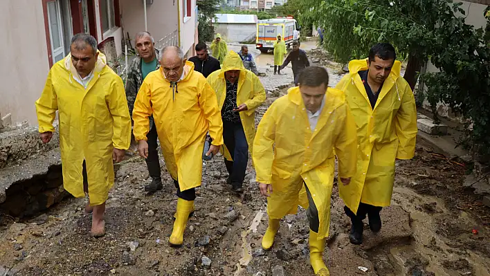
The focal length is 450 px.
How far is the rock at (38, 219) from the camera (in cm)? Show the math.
Endpoints: (31, 222), (46, 214)
True size ≈ 17.4 cm
Apparent size = √((46 − 31)² + (222 − 214)²) = 17 px
Depth = focal length × true size / apparent size = 450 × 17.4 / 17 = 460.6 cm
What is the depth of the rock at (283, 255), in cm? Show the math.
Endpoints: (275, 252), (292, 258)
True size ≈ 15.9 cm
Apparent size = √((292 − 275)² + (258 − 252)²) = 18 px
Depth = focal length × true size / apparent size = 450 × 15.9 / 18 = 397.5 cm
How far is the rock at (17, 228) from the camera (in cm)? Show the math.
Endpoints: (9, 226), (25, 227)
True size ≈ 14.6 cm
Apparent size = √((25 − 9)² + (227 − 226)²) = 16 px
Depth = focal length × true size / apparent size = 450 × 14.6 / 16 = 410.6 cm
